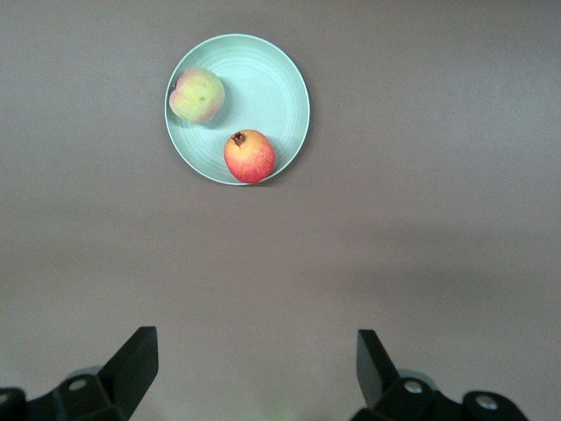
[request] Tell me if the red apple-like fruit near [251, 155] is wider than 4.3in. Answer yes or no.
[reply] No.
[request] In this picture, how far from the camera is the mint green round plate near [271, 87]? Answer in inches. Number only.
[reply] 21.2
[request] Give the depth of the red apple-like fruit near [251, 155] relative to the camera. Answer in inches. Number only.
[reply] 19.4
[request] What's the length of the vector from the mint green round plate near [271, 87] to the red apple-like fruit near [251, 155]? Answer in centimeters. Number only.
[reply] 12.8
